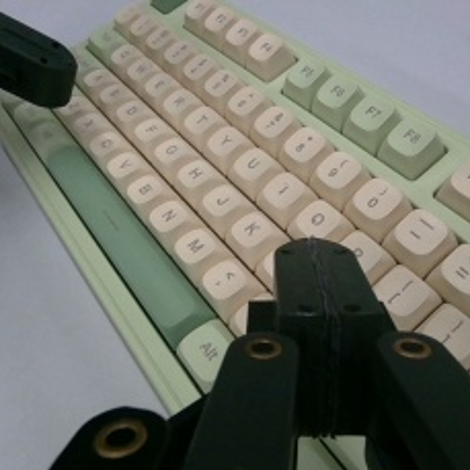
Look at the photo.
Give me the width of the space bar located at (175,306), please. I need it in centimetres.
1.7 centimetres
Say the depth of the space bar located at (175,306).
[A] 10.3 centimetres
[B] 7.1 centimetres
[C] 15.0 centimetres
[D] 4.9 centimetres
C
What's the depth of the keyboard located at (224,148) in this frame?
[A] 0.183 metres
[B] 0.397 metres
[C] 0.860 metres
A
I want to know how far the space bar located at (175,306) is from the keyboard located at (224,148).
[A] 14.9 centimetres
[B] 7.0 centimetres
B
